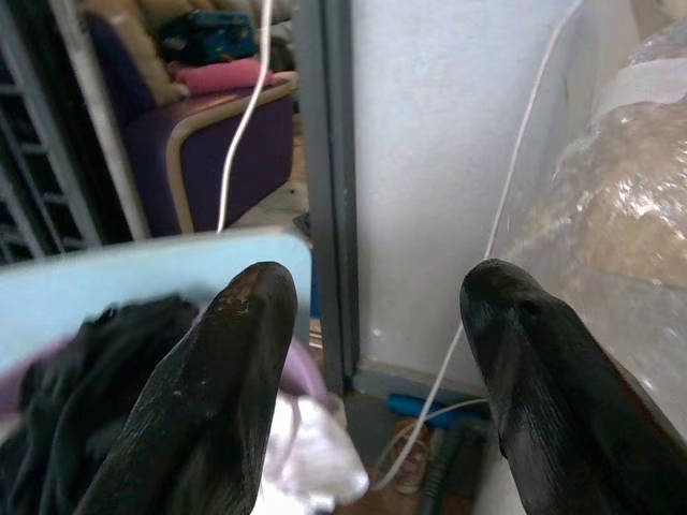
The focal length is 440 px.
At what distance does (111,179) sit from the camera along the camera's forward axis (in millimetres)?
1151

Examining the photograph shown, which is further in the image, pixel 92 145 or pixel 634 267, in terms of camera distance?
pixel 92 145

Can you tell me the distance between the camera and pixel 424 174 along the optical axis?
0.770 m

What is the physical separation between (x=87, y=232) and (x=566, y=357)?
1.272 metres

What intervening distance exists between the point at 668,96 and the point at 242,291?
185 mm

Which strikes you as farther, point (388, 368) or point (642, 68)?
point (388, 368)

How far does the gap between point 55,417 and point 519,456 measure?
0.378m

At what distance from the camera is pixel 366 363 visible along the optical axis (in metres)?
1.065

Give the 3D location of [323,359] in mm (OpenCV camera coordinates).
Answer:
(-61, 255, 1076)

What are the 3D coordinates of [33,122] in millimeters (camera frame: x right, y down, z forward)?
(-702, -298, 968)

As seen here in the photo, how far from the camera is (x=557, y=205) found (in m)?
0.189

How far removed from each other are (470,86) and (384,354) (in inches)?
24.53

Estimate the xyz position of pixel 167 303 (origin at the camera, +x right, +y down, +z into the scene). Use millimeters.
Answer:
(-179, 46, 432)

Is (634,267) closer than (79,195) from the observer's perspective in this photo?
Yes

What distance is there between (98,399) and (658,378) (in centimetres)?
37.6

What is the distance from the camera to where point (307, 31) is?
25.62 inches

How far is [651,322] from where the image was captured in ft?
0.561

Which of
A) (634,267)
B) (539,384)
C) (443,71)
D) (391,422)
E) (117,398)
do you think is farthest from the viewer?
(391,422)

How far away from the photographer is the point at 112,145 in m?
1.097

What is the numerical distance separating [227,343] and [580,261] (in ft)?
0.533

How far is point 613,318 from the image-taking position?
17.9 cm

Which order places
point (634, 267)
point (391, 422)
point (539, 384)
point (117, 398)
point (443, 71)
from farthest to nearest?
point (391, 422) → point (443, 71) → point (117, 398) → point (634, 267) → point (539, 384)

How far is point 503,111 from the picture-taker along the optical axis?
0.664 metres
